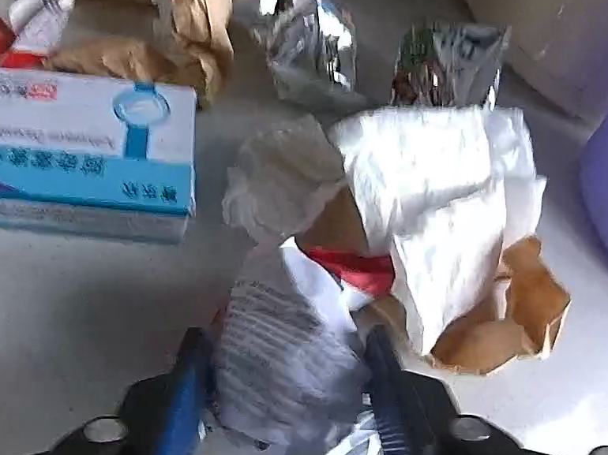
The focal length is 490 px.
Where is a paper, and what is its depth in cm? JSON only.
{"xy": [290, 373], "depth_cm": 10.4}
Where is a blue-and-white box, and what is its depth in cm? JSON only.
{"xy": [28, 148], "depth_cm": 15.1}
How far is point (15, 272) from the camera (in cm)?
14.8
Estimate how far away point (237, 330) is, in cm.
11.2
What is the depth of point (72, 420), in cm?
12.7
